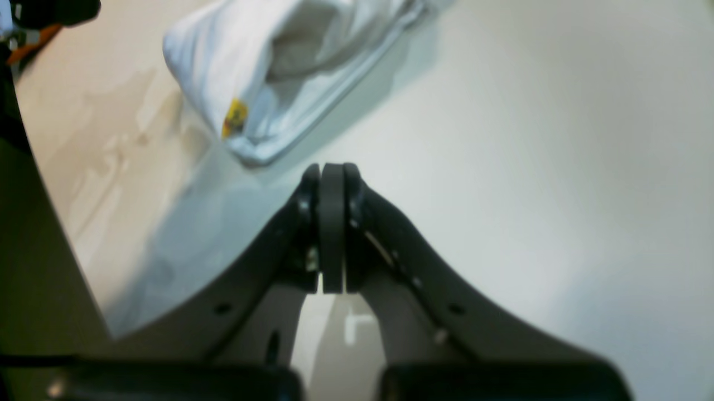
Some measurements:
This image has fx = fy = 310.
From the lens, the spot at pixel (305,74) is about 0.258 meters away.
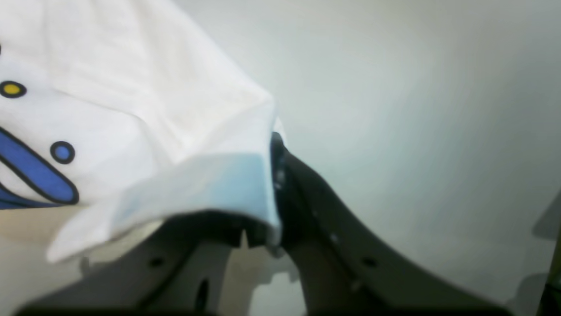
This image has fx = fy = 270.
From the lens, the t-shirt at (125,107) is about 0.147 meters away.
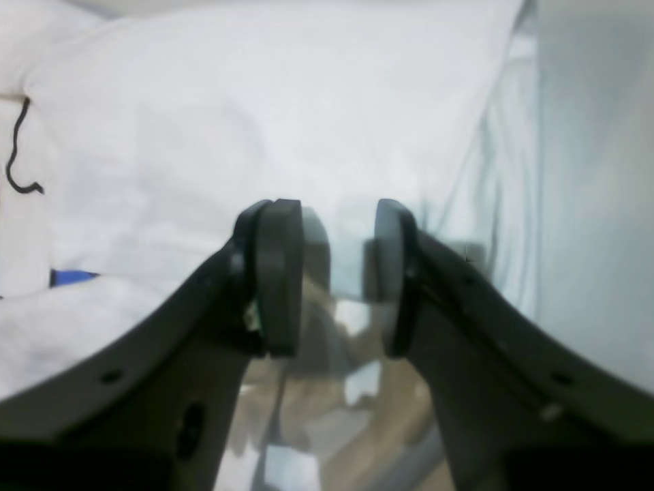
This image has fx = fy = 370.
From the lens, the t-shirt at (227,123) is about 0.146 meters away.
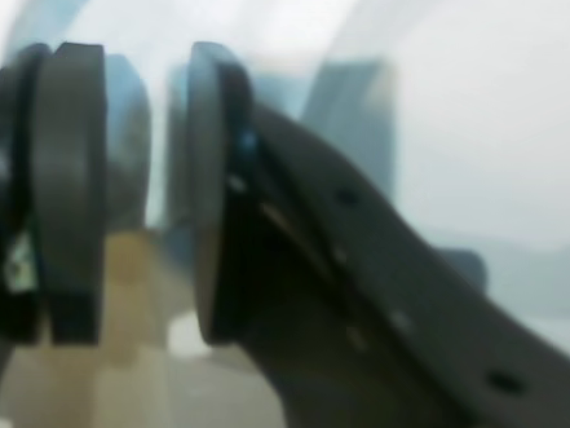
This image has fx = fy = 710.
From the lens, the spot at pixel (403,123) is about 0.122 meters away.
